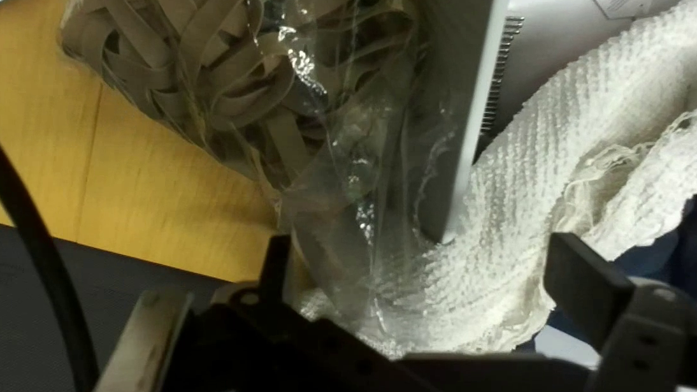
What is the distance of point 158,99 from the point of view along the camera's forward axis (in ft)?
0.736

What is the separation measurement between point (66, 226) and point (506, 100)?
0.371 m

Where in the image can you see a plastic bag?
(325,132)

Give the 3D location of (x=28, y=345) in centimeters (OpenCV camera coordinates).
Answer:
(-30.0, 14.0, 43.2)

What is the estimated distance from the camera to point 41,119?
334 mm

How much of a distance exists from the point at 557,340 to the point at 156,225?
37.2 centimetres

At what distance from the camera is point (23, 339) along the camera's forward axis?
16.94 inches

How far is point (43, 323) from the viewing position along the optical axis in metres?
0.432

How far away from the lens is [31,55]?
0.305m

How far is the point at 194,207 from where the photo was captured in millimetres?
393

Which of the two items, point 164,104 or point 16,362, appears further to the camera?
point 16,362

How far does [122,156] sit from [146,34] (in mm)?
179

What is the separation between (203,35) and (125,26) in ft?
0.135

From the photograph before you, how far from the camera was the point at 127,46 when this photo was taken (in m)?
0.213

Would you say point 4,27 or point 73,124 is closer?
point 4,27

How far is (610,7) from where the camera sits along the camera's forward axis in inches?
11.26

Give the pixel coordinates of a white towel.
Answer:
(503,221)

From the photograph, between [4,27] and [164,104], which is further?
[4,27]

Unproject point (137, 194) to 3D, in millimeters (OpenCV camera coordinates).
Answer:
(-174, -1, 382)
